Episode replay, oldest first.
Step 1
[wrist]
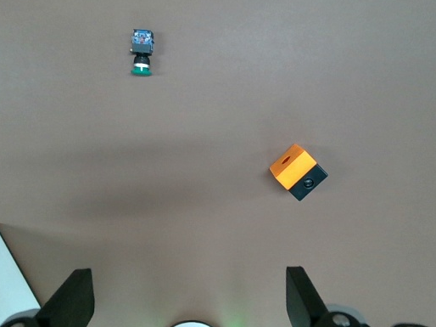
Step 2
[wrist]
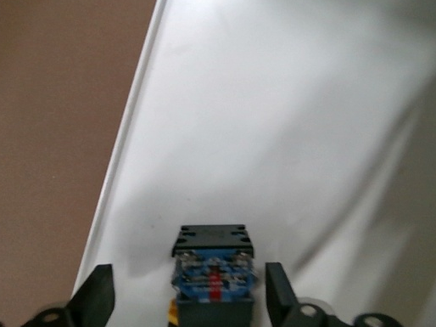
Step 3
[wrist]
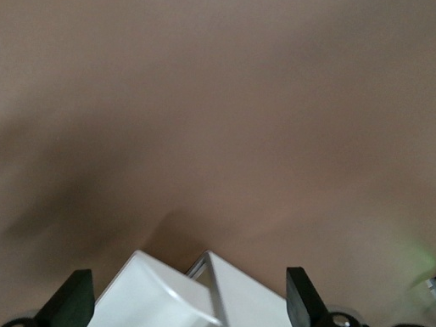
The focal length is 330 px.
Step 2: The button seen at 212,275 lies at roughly 14.7 cm from the camera.
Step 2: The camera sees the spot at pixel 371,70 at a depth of 15.3 cm.
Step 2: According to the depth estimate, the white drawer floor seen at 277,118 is 15.7 cm from the camera.
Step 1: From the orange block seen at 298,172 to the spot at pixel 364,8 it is 32.5 cm.
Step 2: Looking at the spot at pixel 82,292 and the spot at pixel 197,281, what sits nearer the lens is the spot at pixel 82,292.
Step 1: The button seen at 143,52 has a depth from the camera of 58.7 cm.
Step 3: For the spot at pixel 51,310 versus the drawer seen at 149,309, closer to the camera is the spot at pixel 51,310.
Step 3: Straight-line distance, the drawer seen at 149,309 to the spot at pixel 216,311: 9.5 cm.
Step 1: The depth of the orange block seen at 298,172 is 59.0 cm.
